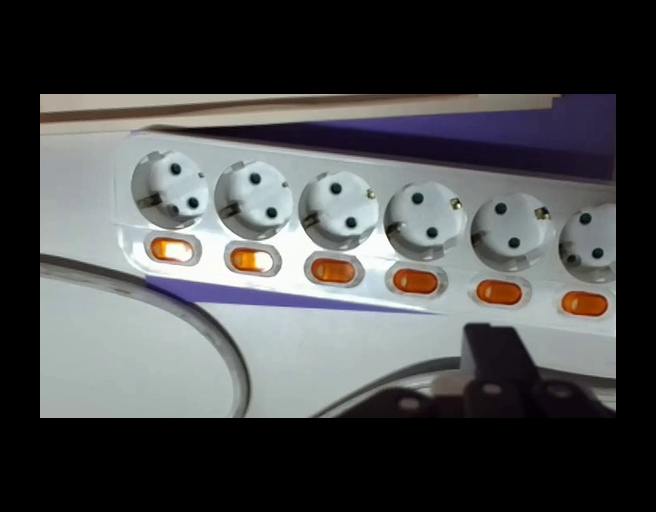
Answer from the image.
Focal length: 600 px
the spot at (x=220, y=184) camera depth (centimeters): 30.4
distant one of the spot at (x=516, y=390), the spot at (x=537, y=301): spot at (x=537, y=301)
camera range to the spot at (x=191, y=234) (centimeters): 31.1
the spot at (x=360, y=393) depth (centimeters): 35.8
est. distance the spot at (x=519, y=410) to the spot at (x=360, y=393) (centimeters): 24.9
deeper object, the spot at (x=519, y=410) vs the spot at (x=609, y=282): spot at (x=609, y=282)
